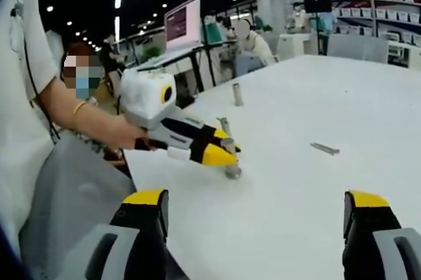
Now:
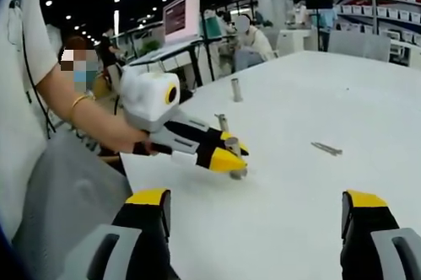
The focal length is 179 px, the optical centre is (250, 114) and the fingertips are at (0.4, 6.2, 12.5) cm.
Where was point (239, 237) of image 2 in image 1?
[238, 233]
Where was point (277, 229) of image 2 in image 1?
[276, 225]
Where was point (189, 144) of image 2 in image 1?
[183, 140]
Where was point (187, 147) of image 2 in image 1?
[182, 143]
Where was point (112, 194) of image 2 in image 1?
[118, 195]
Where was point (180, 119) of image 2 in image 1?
[176, 116]
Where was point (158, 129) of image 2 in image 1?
[155, 126]
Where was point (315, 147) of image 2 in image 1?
[313, 147]
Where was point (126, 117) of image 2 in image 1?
[125, 116]
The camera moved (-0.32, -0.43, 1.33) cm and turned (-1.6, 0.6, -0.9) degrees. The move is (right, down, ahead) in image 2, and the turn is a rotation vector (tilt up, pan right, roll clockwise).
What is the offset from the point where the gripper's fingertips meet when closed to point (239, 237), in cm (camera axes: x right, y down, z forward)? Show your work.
In image 1: (238, 233)
Lens distortion: too large to triangulate
Estimated depth ~ 17.0 cm
Right of the camera ~ -1.3 cm
Down from the camera ~ 14.2 cm
Offset = (right, down, depth) - fingertips = (-1.3, 14.2, 17.0) - (0.4, 6.2, 12.5) = (-1.7, 8.0, 4.5) cm
Would the fingertips close on that exact spot? no
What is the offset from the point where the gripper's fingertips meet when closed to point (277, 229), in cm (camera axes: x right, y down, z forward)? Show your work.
In image 1: (276, 225)
Lens distortion: too large to triangulate
Estimated depth ~ 17.4 cm
Right of the camera ~ 3.2 cm
Down from the camera ~ 13.4 cm
Offset = (right, down, depth) - fingertips = (3.2, 13.4, 17.4) - (0.4, 6.2, 12.5) = (2.8, 7.2, 4.9) cm
Would the fingertips close on that exact spot? no
